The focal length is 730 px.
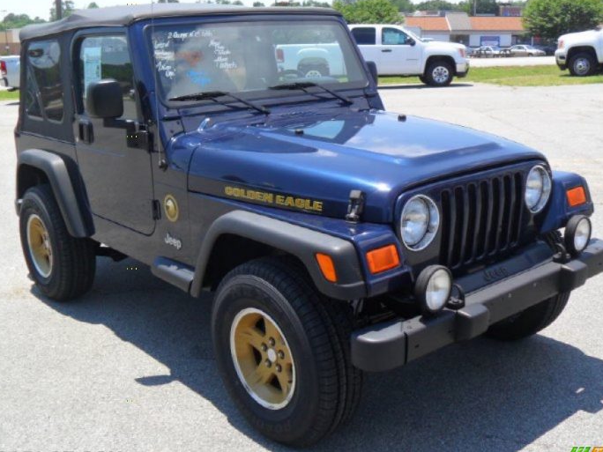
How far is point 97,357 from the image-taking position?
14.4ft

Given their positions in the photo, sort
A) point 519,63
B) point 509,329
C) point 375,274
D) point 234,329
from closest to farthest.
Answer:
point 375,274 → point 234,329 → point 509,329 → point 519,63

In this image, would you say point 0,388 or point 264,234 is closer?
point 264,234

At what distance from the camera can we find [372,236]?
294 centimetres

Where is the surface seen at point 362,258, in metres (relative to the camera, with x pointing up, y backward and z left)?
(-0.13, -2.88, -0.24)

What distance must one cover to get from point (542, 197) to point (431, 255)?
907 mm

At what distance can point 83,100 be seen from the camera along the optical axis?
15.5 ft

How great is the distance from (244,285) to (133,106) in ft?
4.67

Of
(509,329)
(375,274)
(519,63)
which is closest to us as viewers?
(375,274)

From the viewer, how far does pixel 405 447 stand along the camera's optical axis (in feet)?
11.0

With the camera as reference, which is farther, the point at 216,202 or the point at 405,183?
the point at 216,202

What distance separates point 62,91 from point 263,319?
247 centimetres

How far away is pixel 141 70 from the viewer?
397 centimetres

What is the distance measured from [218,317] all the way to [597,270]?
193cm

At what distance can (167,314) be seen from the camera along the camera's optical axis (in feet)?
16.6

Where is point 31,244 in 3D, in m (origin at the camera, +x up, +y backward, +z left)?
(-0.14, -5.46, 2.03)

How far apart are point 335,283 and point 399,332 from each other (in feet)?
1.08

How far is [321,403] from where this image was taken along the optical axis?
306 cm

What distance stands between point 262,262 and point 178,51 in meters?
1.46

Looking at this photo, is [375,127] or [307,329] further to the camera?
[375,127]

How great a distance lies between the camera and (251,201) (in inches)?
135

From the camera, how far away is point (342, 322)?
3.07 m

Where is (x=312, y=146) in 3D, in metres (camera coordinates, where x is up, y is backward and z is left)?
(0.39, -3.53, -0.05)
